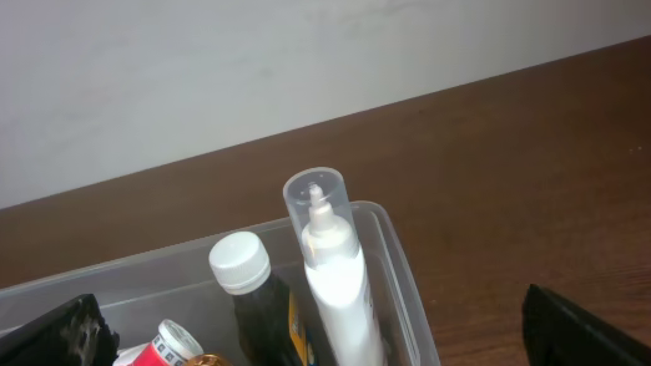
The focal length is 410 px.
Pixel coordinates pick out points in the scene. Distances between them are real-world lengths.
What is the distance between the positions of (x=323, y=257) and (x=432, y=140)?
0.337 metres

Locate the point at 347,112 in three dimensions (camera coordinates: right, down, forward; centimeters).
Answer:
(3.3, -11.0, 63.0)

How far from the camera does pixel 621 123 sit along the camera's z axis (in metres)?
0.430

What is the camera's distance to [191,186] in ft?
1.845

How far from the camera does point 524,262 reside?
12.34 inches

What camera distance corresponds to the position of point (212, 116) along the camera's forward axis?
619mm

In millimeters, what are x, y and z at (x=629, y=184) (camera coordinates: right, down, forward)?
(253, 1, 355)

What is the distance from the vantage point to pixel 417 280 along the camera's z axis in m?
0.323

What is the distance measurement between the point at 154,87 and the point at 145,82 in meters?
0.014

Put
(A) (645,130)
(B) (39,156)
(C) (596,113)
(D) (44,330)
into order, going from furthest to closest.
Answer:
(B) (39,156) > (C) (596,113) > (A) (645,130) > (D) (44,330)

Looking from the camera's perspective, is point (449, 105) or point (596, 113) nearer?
point (596, 113)

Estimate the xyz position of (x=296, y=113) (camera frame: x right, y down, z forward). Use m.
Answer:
(-0.047, -0.108, 0.626)

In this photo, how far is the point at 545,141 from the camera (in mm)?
439

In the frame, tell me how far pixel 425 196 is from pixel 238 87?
1.103 feet

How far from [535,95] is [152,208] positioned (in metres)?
0.523

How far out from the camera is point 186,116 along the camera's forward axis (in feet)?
2.022

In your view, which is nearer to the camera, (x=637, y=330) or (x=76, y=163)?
(x=637, y=330)

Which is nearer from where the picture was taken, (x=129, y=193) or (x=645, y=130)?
(x=645, y=130)

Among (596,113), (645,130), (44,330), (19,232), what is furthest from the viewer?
(19,232)

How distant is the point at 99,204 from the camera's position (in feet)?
1.931

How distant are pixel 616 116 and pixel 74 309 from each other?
0.518m

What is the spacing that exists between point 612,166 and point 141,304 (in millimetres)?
413

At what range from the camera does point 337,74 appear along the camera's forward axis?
1.964 feet
